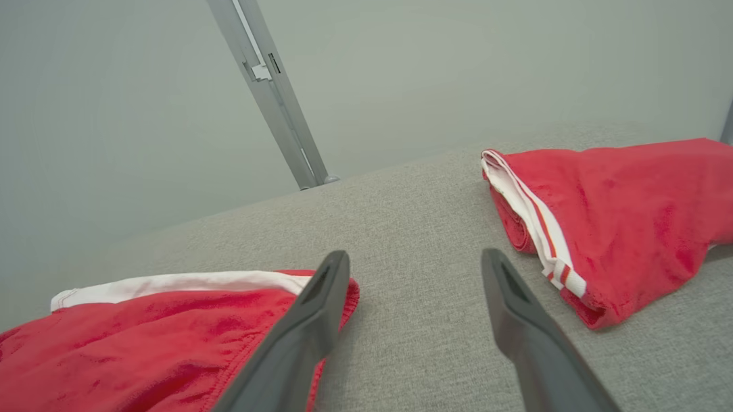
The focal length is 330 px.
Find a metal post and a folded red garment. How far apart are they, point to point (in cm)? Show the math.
Metal post: pixel (268, 85), depth: about 59.3 cm
Folded red garment: pixel (646, 207), depth: about 22.7 cm
Gap in the image plane: about 48.7 cm
Depth gap = 59.3 - 22.7 = 36.6 cm
Distance = sqrt(gap in the image plane^2 + depth gap^2) = sqrt(48.7^2 + 36.6^2) = 60.9 cm
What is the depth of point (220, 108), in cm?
60.5
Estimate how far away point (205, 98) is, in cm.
59.0
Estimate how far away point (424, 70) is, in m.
0.608
